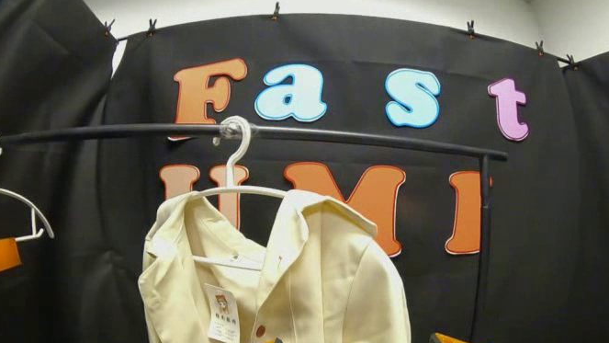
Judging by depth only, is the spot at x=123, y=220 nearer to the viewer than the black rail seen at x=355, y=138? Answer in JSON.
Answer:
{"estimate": false}
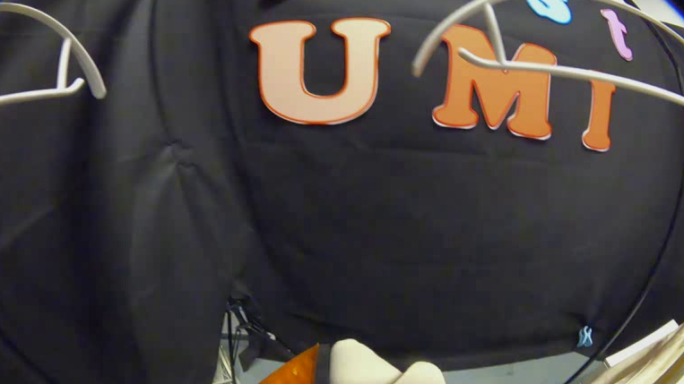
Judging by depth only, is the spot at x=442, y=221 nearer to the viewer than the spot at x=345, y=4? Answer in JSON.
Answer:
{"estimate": false}
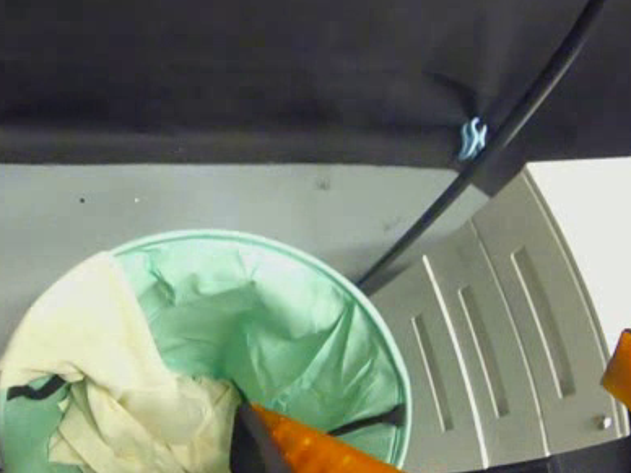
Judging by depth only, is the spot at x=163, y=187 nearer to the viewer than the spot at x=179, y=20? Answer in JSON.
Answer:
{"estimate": false}
